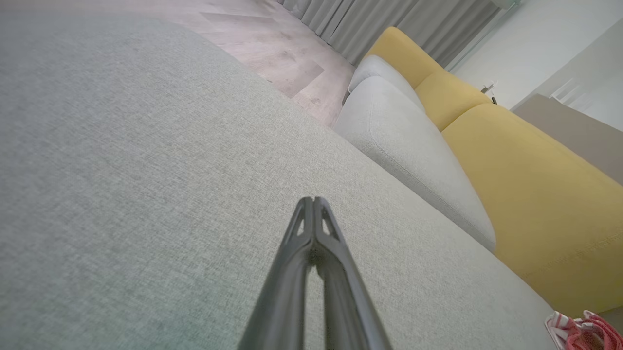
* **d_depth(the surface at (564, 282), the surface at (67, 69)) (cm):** 44
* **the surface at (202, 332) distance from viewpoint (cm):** 12
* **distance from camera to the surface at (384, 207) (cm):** 29
